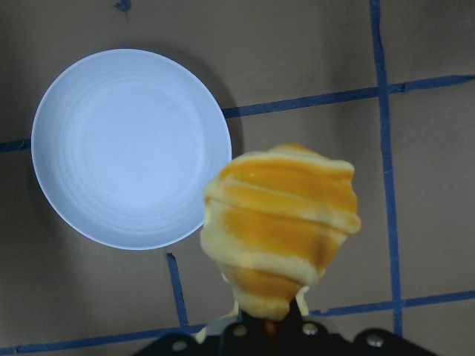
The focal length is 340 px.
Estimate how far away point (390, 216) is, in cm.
37.5
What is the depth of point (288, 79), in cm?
35.2
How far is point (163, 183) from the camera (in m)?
0.369
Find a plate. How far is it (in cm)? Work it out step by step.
Location: (130, 141)
Endpoints: (88, 238), (166, 58)
Apparent size = sqrt((166 - 88)**2 + (238 - 58)**2) = 196 px
Actual size ~ 19.9 cm
Depth = focal length * actual size / apparent size = 340 * 19.9 / 196 = 34.5 cm
